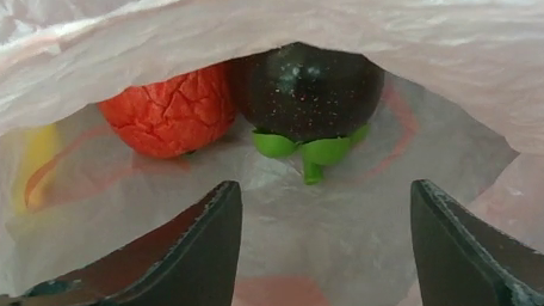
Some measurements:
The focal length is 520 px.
Trimming a strip off just one side edge, which side, left or right, would you crop to cut out the dark purple round fruit at (306, 91) but keep the red textured fruit at (171, 112)?
right
If the arm picks up the red textured fruit at (171, 112) and sets it down on the dark purple round fruit at (306, 91), is its sideways motion in the image rightward?
yes
